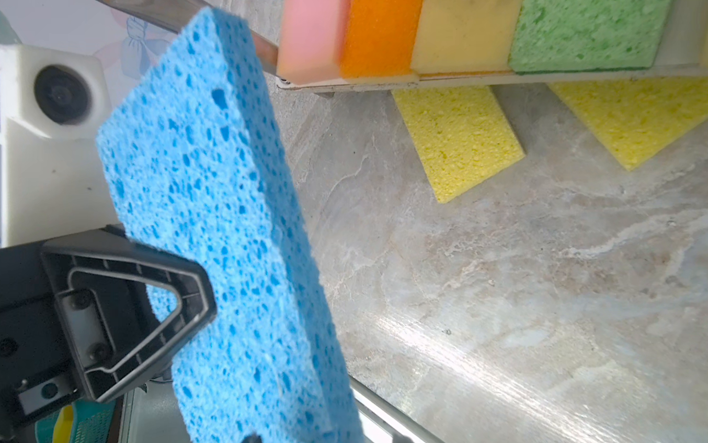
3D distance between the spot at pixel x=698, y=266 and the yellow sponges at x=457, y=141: 185 mm
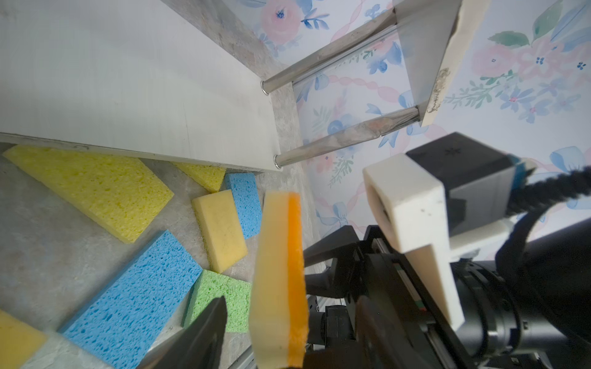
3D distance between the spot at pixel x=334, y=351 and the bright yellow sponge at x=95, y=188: 257 mm
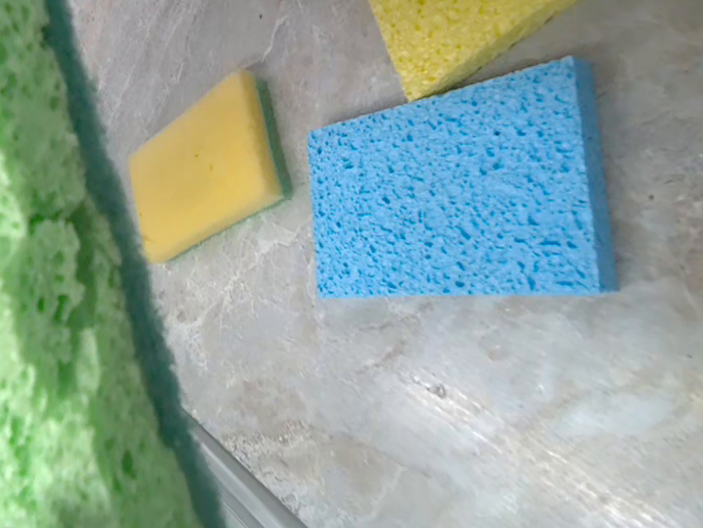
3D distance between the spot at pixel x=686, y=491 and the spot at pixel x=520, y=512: 57 mm
